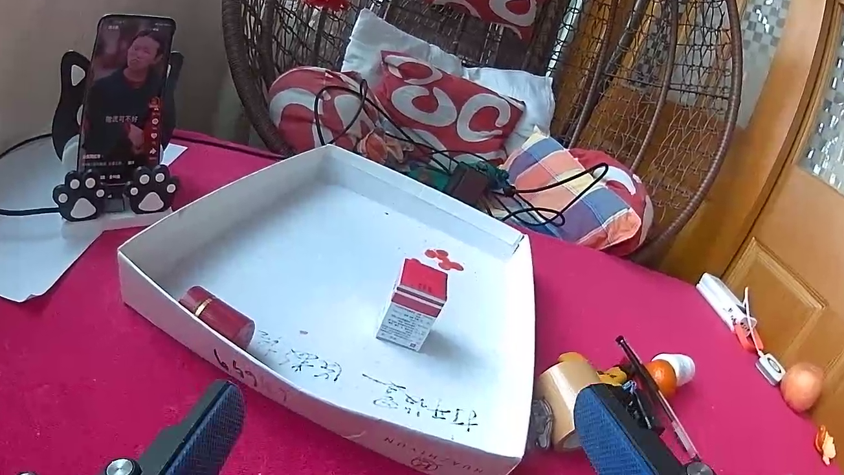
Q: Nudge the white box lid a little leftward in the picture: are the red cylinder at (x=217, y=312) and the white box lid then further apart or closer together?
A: closer together
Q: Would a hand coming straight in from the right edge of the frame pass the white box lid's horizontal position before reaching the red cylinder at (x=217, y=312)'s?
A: yes
